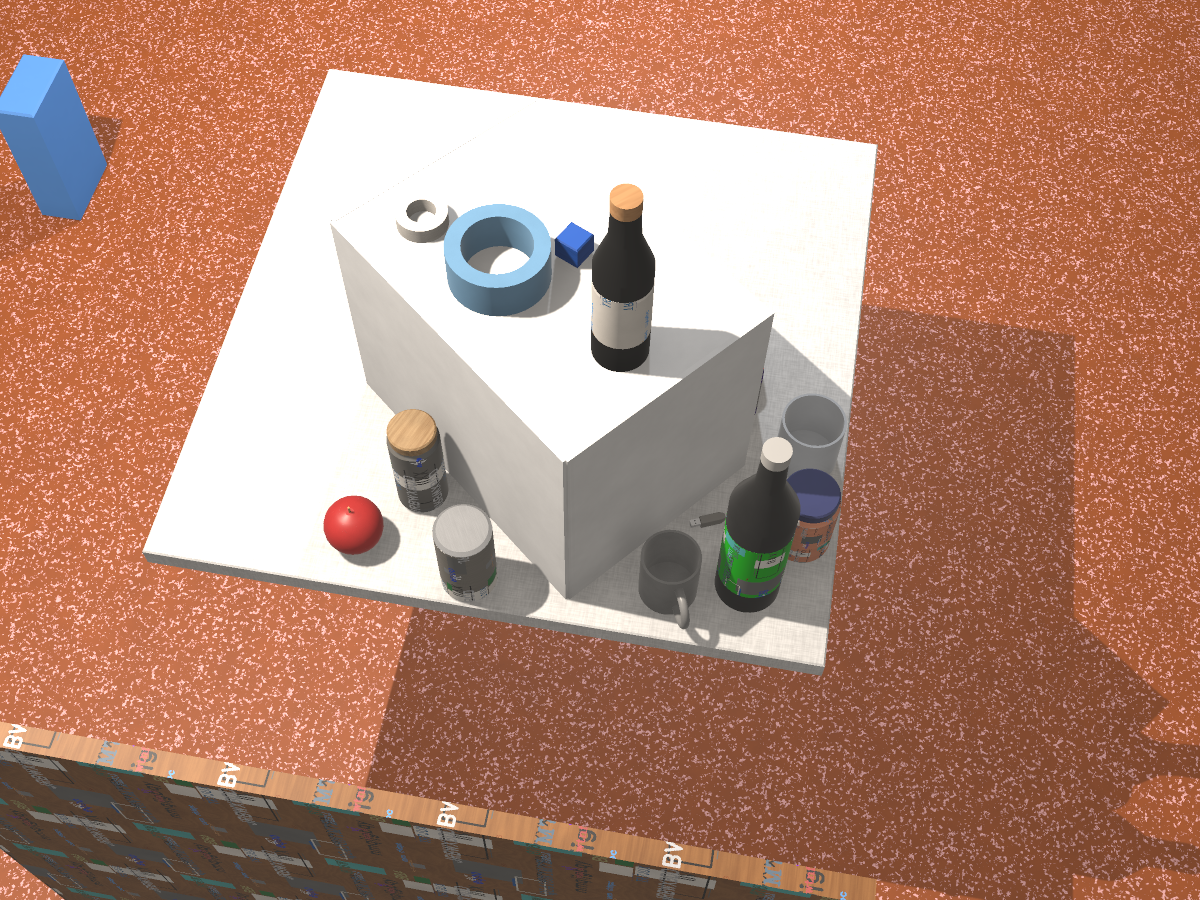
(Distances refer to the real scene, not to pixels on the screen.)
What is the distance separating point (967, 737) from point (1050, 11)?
1.74 metres

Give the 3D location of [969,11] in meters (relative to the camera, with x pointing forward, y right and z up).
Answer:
(3.165, 0.826, 0.980)

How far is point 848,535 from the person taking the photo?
247.7 centimetres

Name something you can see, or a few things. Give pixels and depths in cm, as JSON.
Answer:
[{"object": "plug", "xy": [708, 520], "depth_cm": 168.6}, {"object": "can", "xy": [465, 552], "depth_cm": 153.8}]

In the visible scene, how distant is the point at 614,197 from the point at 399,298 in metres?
0.33

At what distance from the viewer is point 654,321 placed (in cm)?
146.6

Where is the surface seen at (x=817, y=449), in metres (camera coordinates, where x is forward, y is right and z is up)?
(1.662, 0.255, 0.001)

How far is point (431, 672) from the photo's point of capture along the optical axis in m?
2.33

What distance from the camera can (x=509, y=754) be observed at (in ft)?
7.43

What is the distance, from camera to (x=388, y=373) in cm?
168.9

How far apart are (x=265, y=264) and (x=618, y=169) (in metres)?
0.50

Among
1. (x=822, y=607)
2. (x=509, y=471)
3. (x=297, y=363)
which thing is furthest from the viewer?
(x=297, y=363)

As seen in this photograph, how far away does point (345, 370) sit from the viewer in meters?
1.81

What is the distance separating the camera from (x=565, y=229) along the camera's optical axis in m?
1.49

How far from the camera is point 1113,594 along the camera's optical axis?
7.952 feet

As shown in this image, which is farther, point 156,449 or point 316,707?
point 156,449

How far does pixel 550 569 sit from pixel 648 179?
25.14 inches
